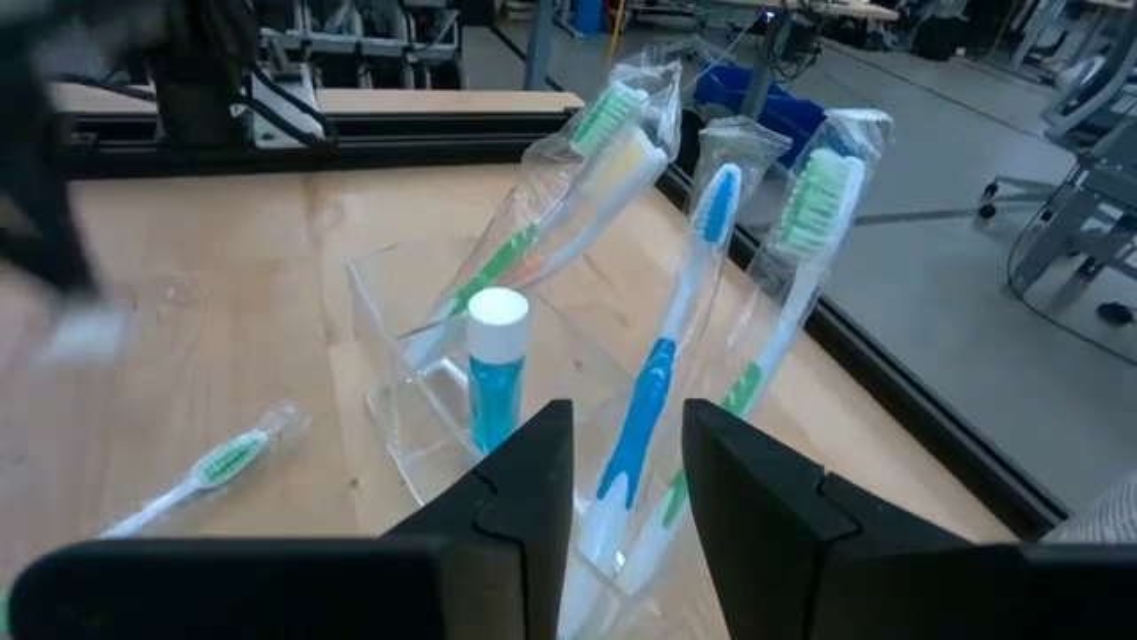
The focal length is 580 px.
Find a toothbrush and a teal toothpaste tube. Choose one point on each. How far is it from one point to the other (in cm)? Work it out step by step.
Toothbrush: at (713, 216), depth ≈ 19.5 cm
Teal toothpaste tube: at (494, 322), depth ≈ 20.2 cm
Difference across the image ≈ 8.3 cm
Depth difference = 20.2 − 19.5 = 0.7 cm
Total distance = √(difference across the image² + depth difference²) = √(8.3² + 0.7²) = 8.3 cm
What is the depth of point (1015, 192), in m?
3.071
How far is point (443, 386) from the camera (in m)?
0.304
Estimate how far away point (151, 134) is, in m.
0.427
